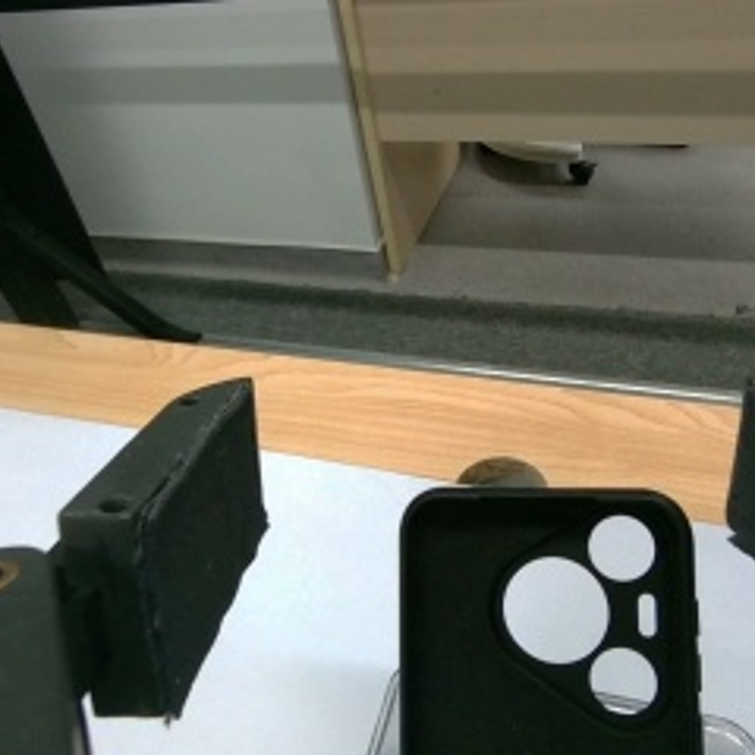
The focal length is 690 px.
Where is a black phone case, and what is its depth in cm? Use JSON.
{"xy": [489, 699], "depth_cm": 18.7}
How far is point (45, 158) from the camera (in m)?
1.306
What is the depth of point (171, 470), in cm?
7.4
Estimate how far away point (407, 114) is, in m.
1.345
